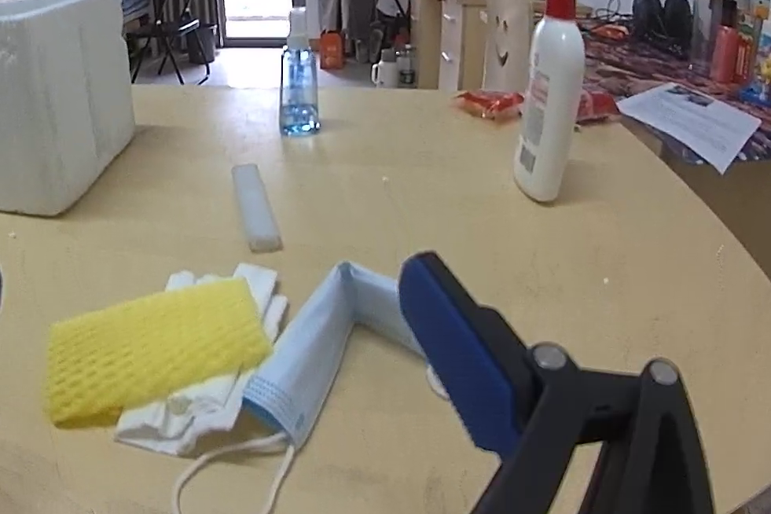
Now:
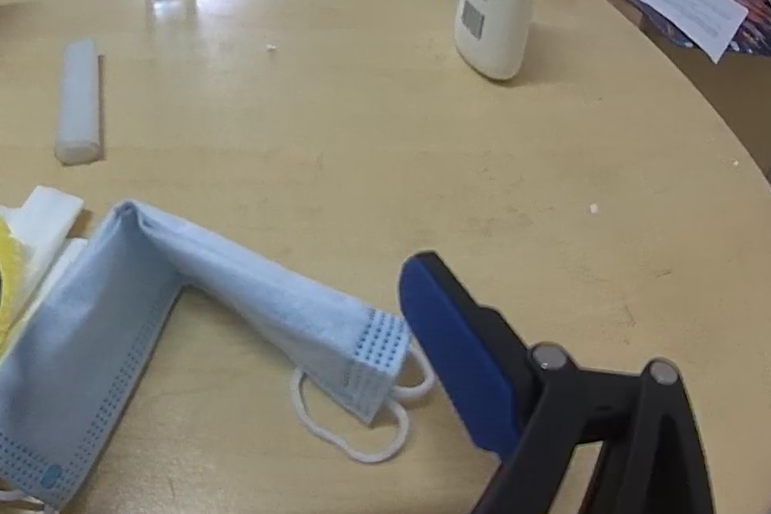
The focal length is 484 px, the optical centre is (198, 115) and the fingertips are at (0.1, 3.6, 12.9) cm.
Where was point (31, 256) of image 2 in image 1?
[256, 304]
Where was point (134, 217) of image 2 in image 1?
[347, 270]
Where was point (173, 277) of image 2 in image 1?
[352, 316]
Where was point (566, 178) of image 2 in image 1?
[591, 267]
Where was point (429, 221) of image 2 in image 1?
[498, 293]
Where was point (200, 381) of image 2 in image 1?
[372, 376]
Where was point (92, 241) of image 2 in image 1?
[325, 284]
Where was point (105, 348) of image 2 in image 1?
[326, 350]
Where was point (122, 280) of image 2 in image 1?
[338, 309]
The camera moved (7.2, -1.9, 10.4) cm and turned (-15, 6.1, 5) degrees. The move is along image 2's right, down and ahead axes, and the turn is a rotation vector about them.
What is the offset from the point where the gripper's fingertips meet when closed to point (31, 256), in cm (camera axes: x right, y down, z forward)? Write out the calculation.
Match in image 1: (256, 304)
Lens distortion: too large to triangulate
Estimated depth: about 17.3 cm
Right of the camera: about -6.4 cm
Down from the camera: about 5.4 cm
From the fingertips = (right, down, depth) - fingertips = (-6.4, 5.4, 17.3) - (0.1, 3.6, 12.9) = (-6.5, 1.8, 4.4) cm
If I closed now, would that point be between the fingertips? no
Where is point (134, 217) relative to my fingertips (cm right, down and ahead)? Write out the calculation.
Match in image 1: (347, 270)
Lens distortion: too large to triangulate
Estimated depth: about 13.8 cm
Right of the camera = (x - centre x) * depth / focal length = (134 - 198) * 13.8 / 484 = -1.8 cm
Down from the camera = (y - centre y) * depth / focal length = (217 - 115) * 13.8 / 484 = 2.9 cm
From the fingertips = (right, down, depth) - fingertips = (-1.8, 2.9, 13.8) - (0.1, 3.6, 12.9) = (-1.9, -0.7, 0.9) cm
If I closed now, would that point be between the fingertips? maybe
